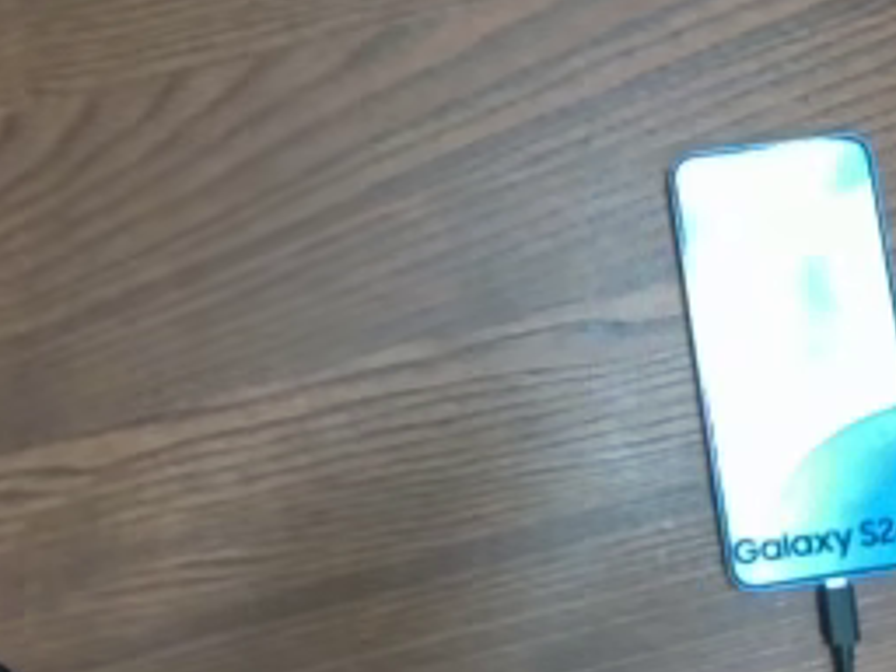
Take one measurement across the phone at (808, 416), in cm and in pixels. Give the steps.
Physical size ≈ 15.7 cm
Endpoints: (764, 145), (835, 577)
Size in pixels = √((835 − 764)² + (577 − 145)²) = 438 px
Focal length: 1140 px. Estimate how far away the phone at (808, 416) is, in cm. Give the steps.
Distance = focal length × physical size / size in pixels = 1140 × 15.7 / 438 = 40.9 cm
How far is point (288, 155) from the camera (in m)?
0.415
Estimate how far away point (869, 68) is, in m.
0.432
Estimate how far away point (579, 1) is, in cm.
42.9
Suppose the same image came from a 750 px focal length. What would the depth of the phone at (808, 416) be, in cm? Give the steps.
Distance = focal length × physical size / size in pixels = 750 × 15.7 / 438 = 26.9 cm
